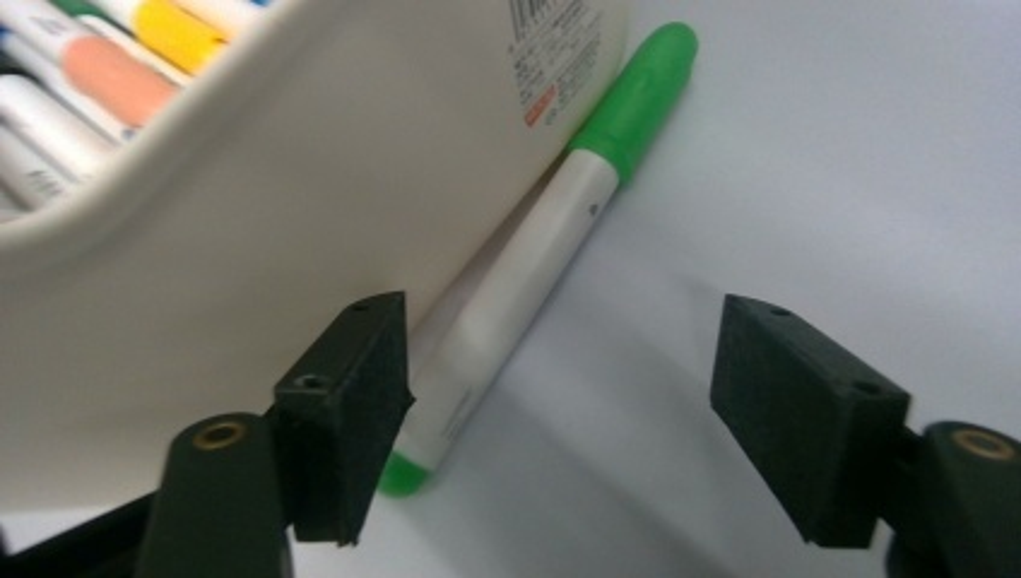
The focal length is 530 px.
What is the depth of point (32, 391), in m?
0.057
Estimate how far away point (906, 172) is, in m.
0.124
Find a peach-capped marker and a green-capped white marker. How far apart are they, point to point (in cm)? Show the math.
Peach-capped marker: pixel (104, 73), depth ≈ 14.2 cm
Green-capped white marker: pixel (608, 148), depth ≈ 12.6 cm
Offset in the image plane ≈ 13.7 cm
Depth offset = 14.2 − 12.6 = 1.6 cm
Straight-line distance = √(offset in the image plane² + depth offset²) = √(13.7² + 1.6²) = 13.8 cm
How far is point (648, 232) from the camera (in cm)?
13.1
